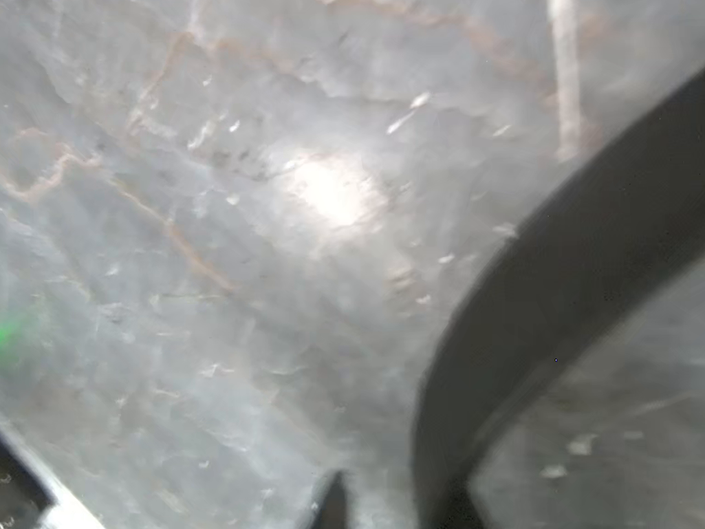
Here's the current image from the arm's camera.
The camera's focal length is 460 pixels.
(1) What's the depth to the point at <263, 495>?
a) 20.0 cm
b) 11.2 cm
Solution: a
(2) In this image, which is closer: the point at <340, 512> or the point at <330, 419>?
a) the point at <340, 512>
b) the point at <330, 419>
Solution: a
(3) how far apart the point at <150, 196> and the point at <330, 419>
a) 9.5 cm
b) 2.0 cm
c) 20.8 cm
d) 4.3 cm
Solution: a
(4) Which one's further back, the point at <150, 196> or the point at <272, 40>?
a) the point at <272, 40>
b) the point at <150, 196>
Solution: b
